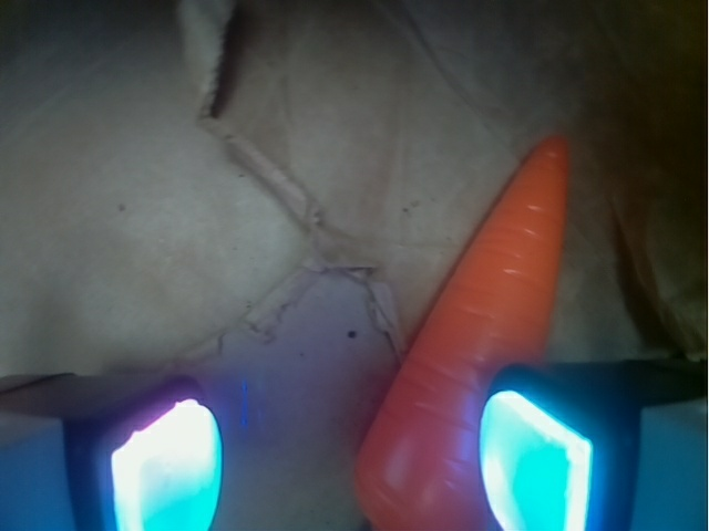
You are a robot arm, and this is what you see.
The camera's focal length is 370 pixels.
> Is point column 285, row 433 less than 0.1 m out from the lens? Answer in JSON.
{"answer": true}
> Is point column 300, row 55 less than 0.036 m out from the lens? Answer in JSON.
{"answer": false}
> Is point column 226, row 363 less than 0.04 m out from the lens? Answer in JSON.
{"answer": false}
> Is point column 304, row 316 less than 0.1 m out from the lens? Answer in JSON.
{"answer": true}
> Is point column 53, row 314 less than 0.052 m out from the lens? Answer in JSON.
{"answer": false}
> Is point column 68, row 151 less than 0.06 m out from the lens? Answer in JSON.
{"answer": false}
